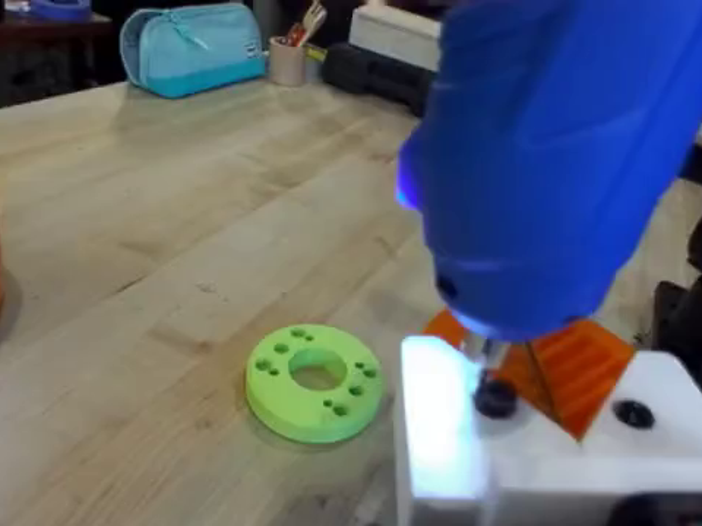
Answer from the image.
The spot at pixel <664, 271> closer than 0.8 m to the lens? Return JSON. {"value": true}
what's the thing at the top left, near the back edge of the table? a zippered pouch
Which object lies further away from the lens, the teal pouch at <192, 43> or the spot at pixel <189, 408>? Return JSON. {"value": "teal pouch at <192, 43>"}
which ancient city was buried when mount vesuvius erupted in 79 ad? pompeii
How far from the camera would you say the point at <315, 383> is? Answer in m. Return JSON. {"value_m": 0.346}
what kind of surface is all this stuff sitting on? a light wooden tabletop
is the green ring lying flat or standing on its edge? it's lying flat on the table.
